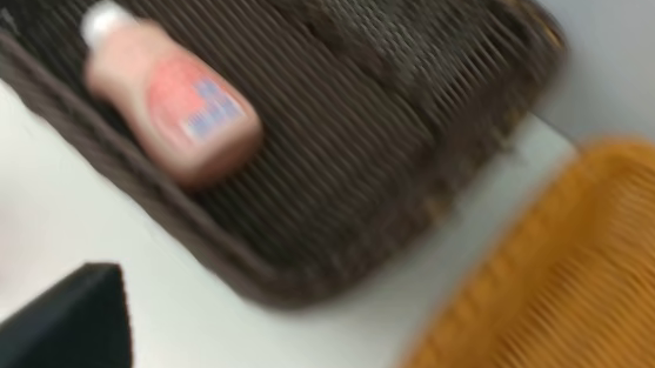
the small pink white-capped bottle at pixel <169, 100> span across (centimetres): 5
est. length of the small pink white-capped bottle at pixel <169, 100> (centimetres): 13
